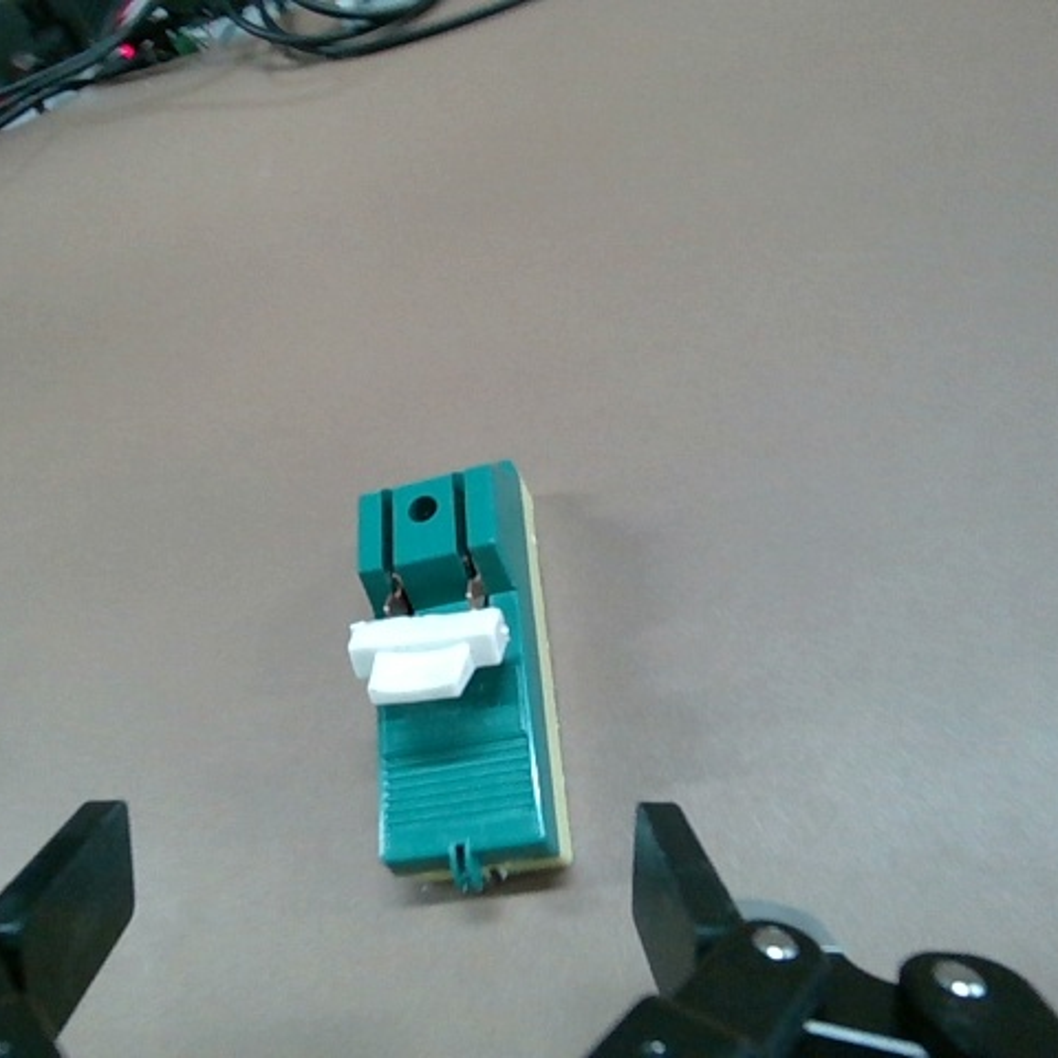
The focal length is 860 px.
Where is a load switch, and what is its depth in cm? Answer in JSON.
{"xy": [461, 671], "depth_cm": 20.2}
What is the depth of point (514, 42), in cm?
43.8
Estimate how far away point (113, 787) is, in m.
0.283
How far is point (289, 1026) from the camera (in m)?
0.225
